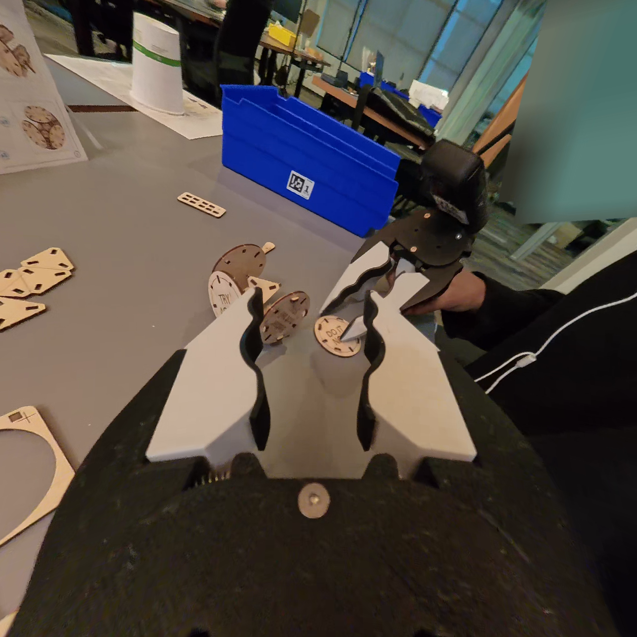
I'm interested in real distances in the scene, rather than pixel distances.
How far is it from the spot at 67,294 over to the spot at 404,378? 24.6 cm
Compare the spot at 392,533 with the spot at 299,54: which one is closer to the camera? The spot at 392,533
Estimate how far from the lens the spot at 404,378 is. 8.2 cm
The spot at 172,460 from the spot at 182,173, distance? 42.3 cm
